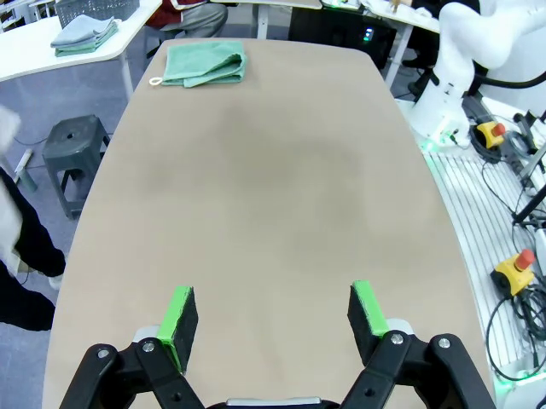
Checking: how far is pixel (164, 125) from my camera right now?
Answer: 54.2 cm.
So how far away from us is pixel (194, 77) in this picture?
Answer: 62.3 cm.
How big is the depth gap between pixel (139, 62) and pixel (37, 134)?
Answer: 54.6 cm.
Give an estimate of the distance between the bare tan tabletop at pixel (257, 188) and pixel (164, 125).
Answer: 23.0 cm.
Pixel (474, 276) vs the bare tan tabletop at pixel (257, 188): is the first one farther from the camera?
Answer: Yes.
